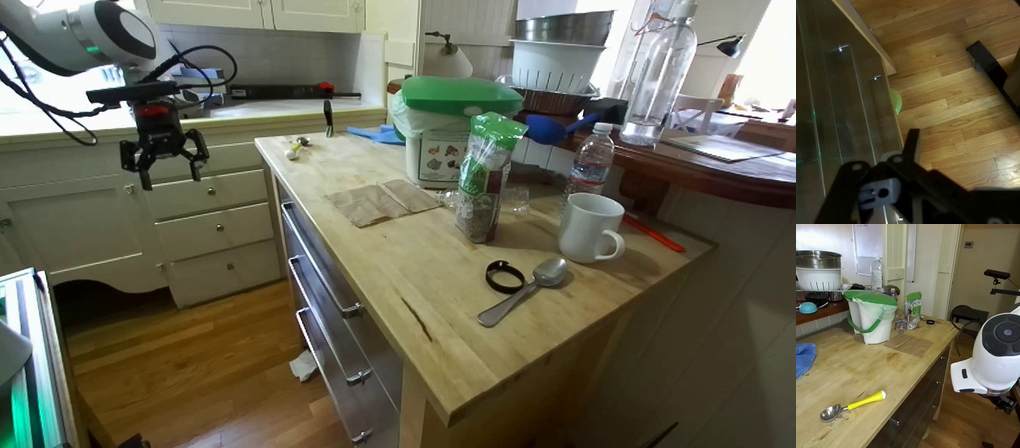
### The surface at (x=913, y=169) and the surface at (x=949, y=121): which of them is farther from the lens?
The surface at (x=949, y=121) is deeper.

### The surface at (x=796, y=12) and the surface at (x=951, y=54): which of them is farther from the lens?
The surface at (x=951, y=54) is deeper.

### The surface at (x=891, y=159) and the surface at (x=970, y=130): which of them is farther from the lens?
The surface at (x=970, y=130) is deeper.

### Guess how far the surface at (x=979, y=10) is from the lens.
120.2 centimeters.

